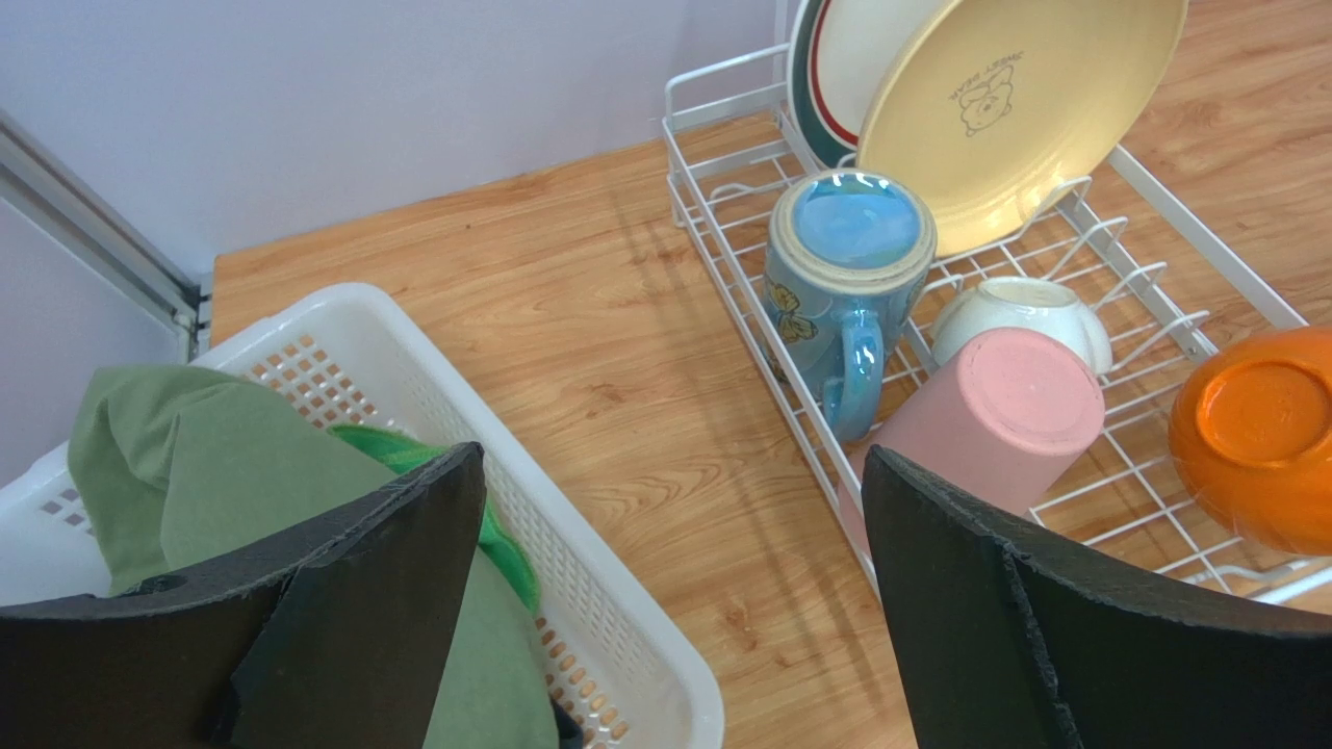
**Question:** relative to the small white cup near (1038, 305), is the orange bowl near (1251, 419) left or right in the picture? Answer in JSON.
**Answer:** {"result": "right"}

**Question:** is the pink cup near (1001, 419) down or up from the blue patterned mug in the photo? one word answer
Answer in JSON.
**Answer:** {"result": "down"}

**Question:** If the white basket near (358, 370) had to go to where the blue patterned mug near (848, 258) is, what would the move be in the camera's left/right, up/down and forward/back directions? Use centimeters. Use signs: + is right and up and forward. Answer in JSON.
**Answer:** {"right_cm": 29.0, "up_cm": 5.3, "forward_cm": -11.0}

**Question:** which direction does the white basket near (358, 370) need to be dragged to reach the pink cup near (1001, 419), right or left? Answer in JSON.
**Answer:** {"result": "right"}

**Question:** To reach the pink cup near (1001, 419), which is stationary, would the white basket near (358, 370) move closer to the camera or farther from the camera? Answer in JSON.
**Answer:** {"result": "closer"}

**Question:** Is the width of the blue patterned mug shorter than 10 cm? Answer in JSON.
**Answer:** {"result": true}

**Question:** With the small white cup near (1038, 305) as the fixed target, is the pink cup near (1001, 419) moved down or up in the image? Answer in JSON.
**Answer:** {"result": "up"}

